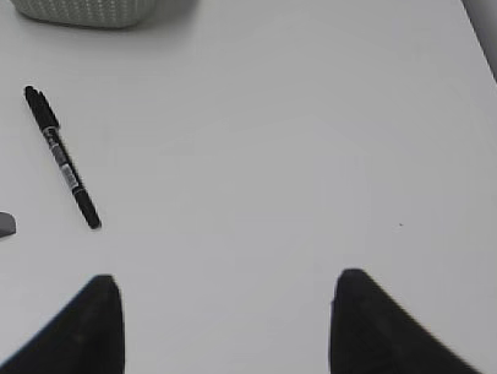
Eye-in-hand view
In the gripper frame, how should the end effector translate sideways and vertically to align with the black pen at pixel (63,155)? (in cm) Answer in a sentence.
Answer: To line the gripper up with the black pen at pixel (63,155) in its own frame, it should move 11.2 cm to the left and 7.8 cm down.
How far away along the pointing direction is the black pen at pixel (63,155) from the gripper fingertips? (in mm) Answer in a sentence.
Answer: The approach depth from the fingertips to the black pen at pixel (63,155) is about 297 mm.
